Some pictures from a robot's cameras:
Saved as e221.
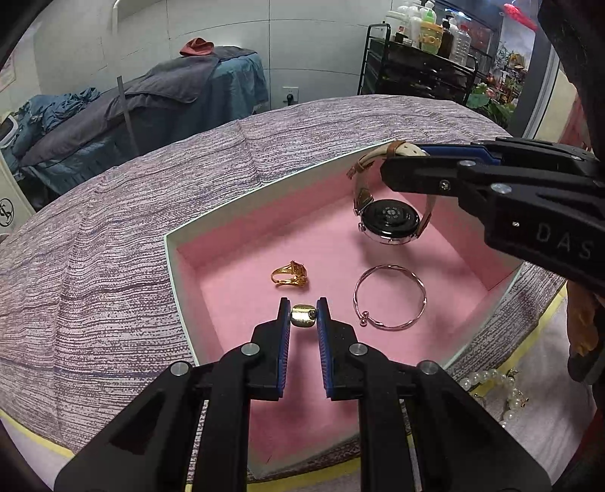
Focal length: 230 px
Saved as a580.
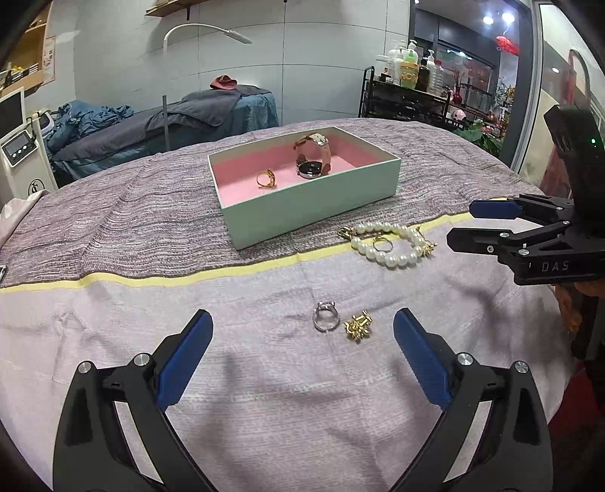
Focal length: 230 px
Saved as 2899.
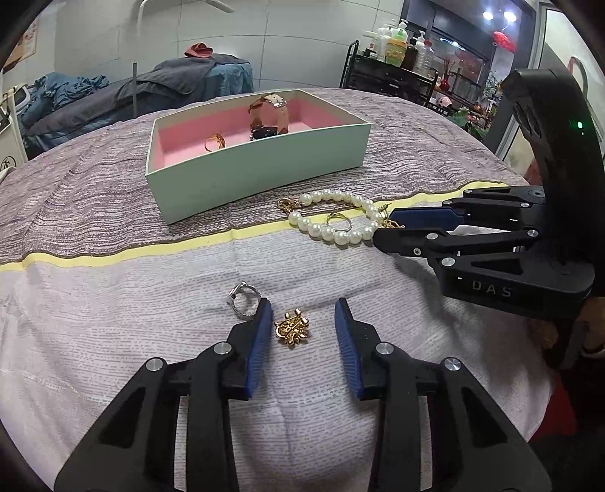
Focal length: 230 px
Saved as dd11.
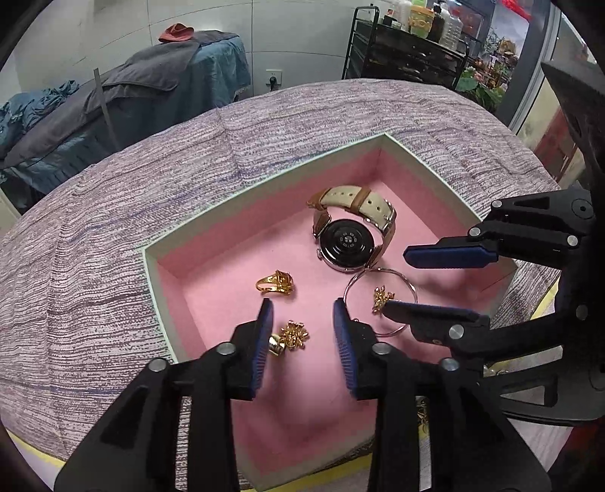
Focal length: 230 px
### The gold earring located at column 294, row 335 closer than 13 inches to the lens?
yes

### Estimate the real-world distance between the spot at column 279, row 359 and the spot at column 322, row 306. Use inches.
1.8

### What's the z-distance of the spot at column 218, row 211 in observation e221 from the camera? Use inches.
5.6

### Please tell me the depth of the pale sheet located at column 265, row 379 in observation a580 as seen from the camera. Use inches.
4.6

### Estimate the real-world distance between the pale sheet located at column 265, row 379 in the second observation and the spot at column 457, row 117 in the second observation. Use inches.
179.1

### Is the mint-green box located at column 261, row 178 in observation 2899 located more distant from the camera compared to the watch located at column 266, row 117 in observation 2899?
no

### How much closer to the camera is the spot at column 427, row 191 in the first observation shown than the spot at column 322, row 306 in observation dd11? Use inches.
2.3

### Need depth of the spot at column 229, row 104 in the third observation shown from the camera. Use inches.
9.6

